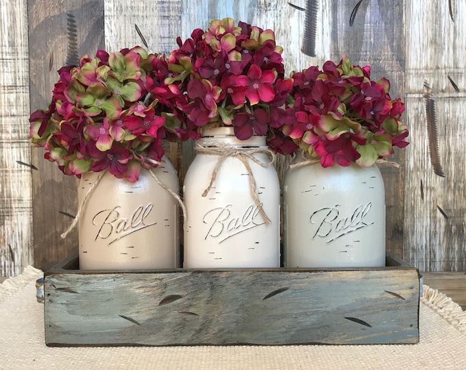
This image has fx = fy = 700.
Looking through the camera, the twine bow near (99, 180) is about 67.7 centimetres away.
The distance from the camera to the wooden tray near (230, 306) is 64.4 centimetres.
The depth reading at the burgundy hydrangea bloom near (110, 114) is 65.2 centimetres.
